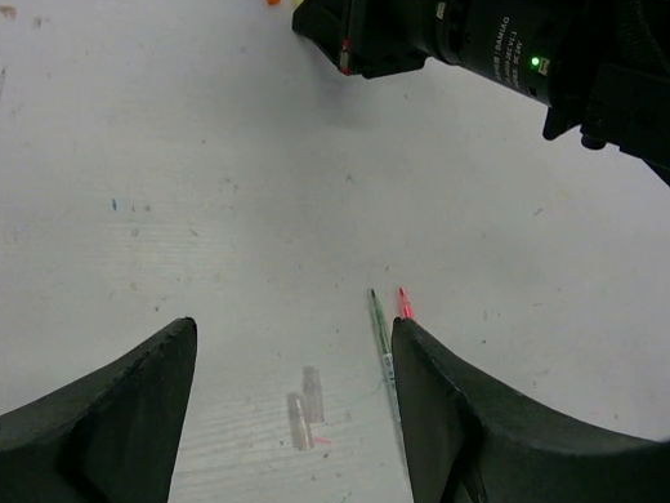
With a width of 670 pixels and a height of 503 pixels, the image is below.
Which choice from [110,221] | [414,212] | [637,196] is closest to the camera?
[110,221]

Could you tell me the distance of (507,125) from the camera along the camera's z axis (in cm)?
44.2

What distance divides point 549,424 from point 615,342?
0.472m

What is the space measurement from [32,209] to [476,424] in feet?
0.862

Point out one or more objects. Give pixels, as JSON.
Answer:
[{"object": "green pen", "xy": [383, 351]}, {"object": "pink pen", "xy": [403, 308]}]

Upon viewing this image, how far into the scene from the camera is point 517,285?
426 millimetres

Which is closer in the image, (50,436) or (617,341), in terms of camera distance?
(50,436)

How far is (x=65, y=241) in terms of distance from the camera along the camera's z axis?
0.877 feet

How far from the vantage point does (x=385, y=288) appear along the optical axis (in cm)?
36.2

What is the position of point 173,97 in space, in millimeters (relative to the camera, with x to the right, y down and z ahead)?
(-99, -94, 304)

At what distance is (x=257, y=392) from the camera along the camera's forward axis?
12.16 inches

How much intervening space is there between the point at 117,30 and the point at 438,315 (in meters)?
0.289

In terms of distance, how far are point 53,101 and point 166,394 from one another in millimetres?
225

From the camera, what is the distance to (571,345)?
45.0 centimetres

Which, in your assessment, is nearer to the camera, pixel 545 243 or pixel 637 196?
pixel 545 243

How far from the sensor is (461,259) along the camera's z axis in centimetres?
40.0

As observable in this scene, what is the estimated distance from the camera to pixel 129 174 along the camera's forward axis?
28.7cm

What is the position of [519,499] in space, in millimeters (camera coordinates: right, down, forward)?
(23, 30, 62)
